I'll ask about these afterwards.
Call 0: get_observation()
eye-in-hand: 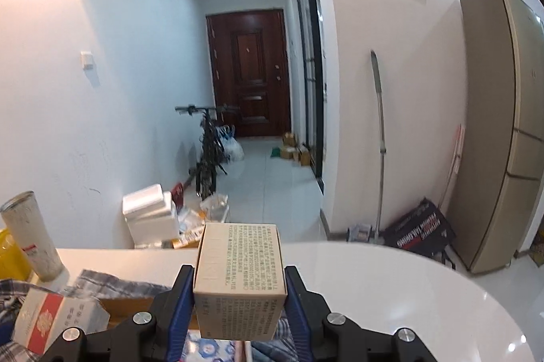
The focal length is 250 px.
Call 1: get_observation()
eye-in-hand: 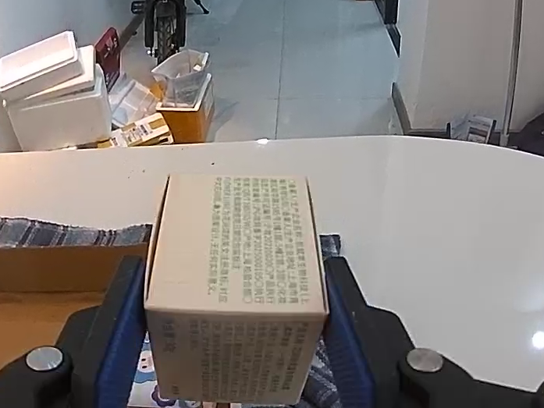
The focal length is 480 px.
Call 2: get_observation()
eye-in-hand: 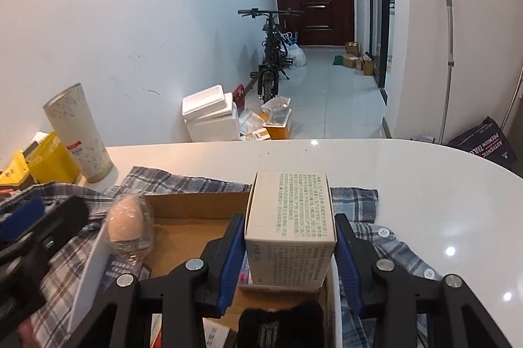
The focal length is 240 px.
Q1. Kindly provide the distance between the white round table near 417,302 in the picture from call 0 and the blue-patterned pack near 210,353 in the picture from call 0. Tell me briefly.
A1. Best guess: 29.6 cm.

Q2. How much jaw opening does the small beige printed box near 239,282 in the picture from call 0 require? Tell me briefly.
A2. Maybe 4.1 cm.

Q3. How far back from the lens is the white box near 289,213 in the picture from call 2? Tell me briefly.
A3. Roughly 11.3 cm.

